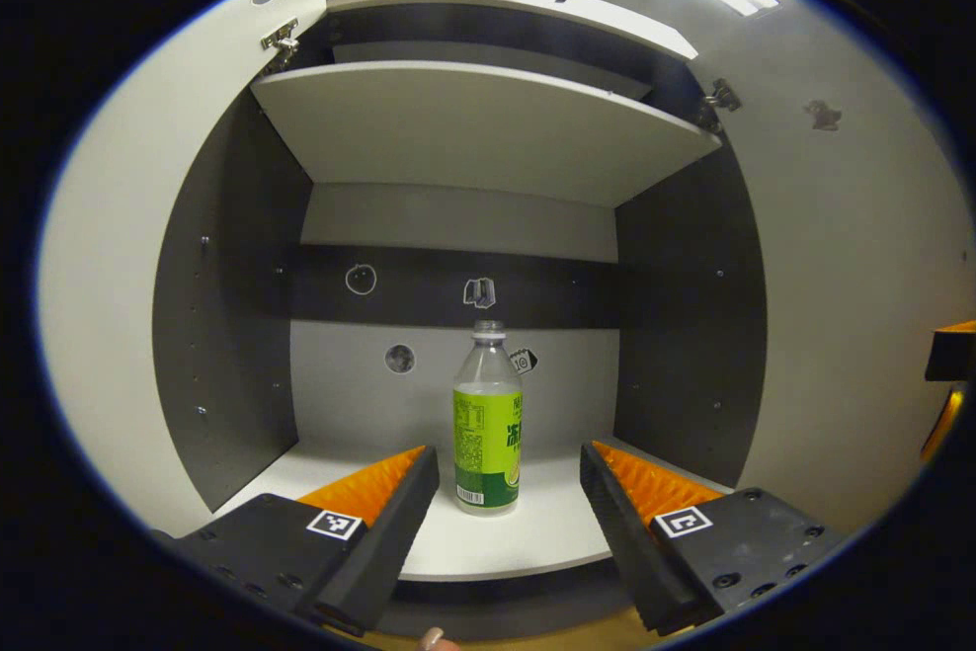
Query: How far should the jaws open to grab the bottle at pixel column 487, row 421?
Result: Approx. 0.058m
